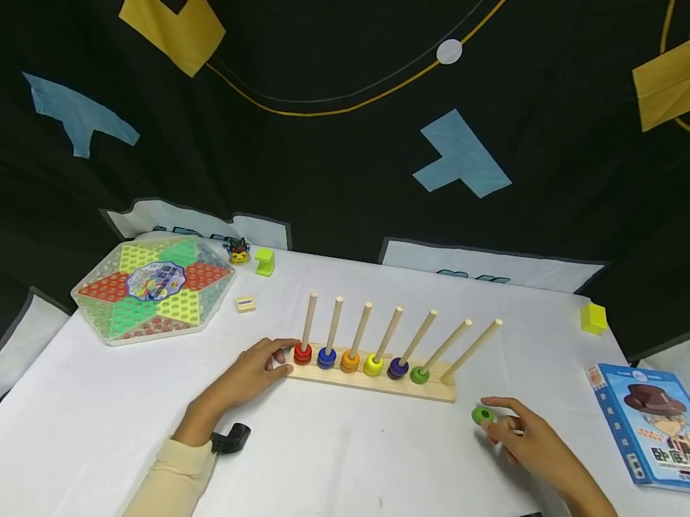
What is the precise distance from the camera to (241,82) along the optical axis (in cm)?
45.9

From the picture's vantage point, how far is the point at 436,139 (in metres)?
0.49

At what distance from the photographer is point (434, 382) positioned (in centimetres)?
57.8

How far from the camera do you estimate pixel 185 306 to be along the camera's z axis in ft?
2.00

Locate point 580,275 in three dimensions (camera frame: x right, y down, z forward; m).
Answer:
(0.465, 0.036, 0.727)

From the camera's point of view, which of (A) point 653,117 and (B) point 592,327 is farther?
(B) point 592,327

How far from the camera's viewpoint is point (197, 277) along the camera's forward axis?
0.66m

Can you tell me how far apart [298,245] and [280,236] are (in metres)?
0.05

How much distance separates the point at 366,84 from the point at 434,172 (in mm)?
181

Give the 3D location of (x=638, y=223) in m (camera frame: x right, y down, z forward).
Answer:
(0.483, -0.065, 0.609)

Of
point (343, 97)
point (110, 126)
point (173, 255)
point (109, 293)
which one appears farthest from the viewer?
point (173, 255)

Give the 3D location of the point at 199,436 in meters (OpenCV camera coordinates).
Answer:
(-0.179, 0.243, 0.419)

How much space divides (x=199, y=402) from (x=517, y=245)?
59.8 centimetres

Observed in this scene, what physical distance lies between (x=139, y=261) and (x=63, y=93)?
336 mm

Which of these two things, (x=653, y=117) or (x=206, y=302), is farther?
(x=206, y=302)

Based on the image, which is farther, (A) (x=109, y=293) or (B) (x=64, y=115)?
(A) (x=109, y=293)

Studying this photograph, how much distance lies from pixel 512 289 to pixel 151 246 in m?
0.76

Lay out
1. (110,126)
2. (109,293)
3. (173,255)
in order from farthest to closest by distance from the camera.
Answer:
(173,255)
(109,293)
(110,126)

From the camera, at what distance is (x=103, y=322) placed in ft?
1.87

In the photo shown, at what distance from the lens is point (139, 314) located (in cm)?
58.8

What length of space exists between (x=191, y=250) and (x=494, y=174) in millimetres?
578

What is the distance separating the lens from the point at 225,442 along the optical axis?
446 millimetres

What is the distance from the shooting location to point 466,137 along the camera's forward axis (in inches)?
19.16
